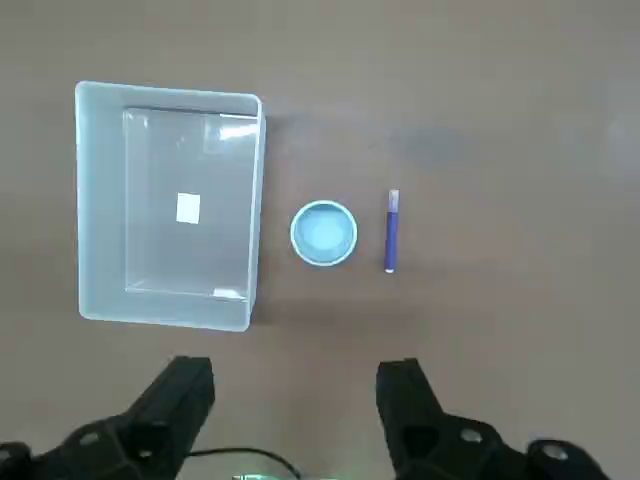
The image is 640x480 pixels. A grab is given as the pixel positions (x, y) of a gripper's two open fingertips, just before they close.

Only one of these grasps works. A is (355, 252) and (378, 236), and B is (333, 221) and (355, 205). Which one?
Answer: B

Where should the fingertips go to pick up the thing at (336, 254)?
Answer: [[341, 232], [362, 232]]

